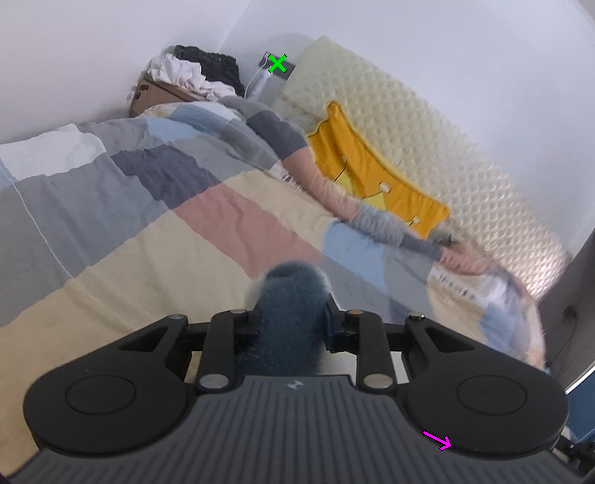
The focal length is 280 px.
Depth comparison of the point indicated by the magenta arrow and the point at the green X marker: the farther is the point at the green X marker.
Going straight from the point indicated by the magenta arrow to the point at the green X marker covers one hundred forty-two centimetres.
